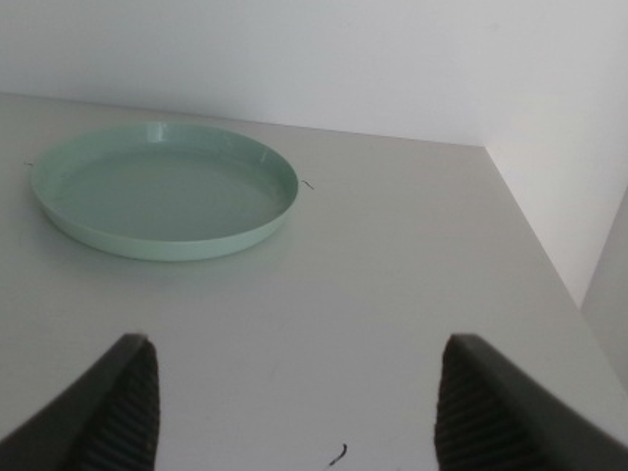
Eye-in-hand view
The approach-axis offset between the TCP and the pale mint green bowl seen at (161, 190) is 369 mm.
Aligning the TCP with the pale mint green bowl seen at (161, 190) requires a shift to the left.
